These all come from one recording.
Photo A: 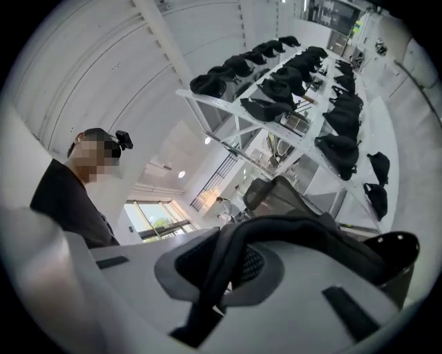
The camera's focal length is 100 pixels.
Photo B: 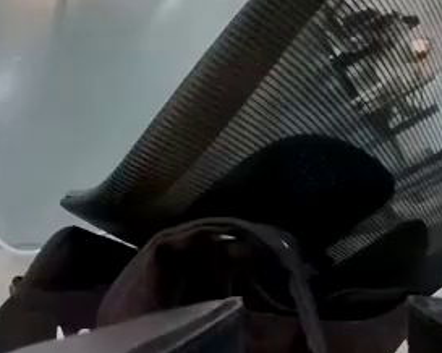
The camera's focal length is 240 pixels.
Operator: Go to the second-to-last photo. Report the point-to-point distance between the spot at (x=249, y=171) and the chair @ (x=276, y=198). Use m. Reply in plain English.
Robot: The distance is about 6.26 metres.
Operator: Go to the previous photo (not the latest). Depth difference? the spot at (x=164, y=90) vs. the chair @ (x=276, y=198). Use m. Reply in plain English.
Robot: Approximately 0.37 metres.
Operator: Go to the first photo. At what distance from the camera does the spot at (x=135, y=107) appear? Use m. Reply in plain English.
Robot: Estimated at 1.05 metres.
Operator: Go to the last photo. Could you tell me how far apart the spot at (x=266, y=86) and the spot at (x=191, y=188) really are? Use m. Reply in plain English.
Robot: Approximately 0.10 metres.
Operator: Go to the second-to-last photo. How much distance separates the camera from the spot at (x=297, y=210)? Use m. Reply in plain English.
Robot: The spot at (x=297, y=210) sits about 0.72 metres away.
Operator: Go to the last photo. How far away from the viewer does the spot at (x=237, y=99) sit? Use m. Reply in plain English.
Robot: That's 0.16 metres.
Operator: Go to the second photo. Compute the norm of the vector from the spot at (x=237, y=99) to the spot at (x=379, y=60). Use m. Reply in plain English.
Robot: My estimate is 0.10 metres.
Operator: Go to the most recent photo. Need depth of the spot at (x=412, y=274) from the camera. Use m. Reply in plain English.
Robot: Maybe 0.24 metres.
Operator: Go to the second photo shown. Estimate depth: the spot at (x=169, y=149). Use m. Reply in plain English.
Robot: 0.18 metres or so.
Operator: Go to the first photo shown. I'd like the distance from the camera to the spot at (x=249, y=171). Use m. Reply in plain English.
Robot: The spot at (x=249, y=171) sits about 6.92 metres away.
